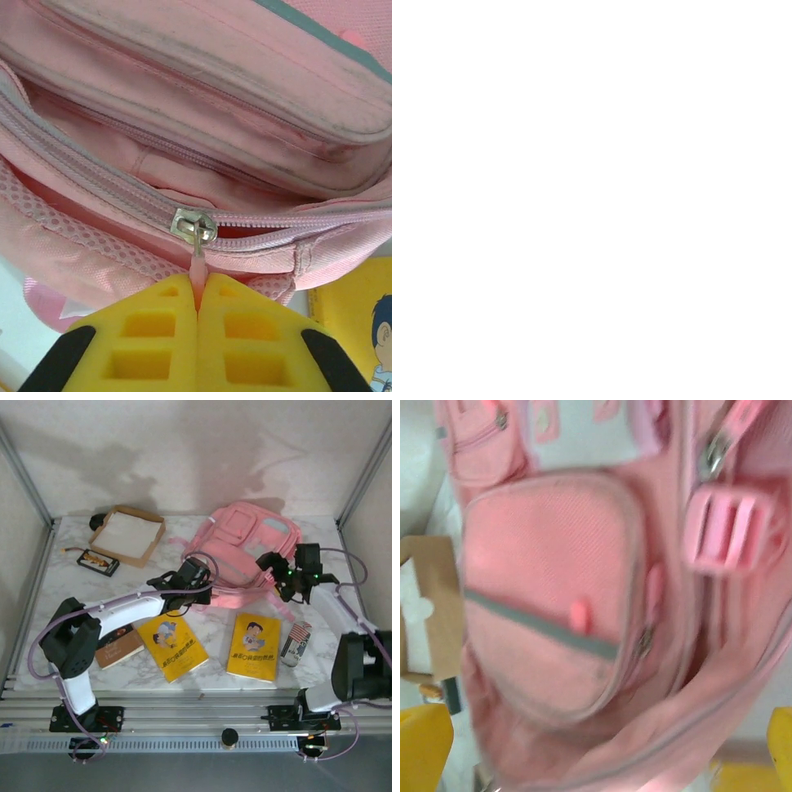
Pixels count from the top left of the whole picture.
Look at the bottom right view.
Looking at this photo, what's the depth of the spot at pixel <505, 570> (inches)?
9.9 in
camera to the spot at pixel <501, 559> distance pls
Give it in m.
0.255 m
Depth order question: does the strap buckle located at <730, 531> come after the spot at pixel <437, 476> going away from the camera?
no
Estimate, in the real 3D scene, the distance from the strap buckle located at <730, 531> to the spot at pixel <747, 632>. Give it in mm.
46 mm
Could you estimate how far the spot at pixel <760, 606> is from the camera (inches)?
5.5 in
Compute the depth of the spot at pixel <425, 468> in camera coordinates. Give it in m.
0.458 m
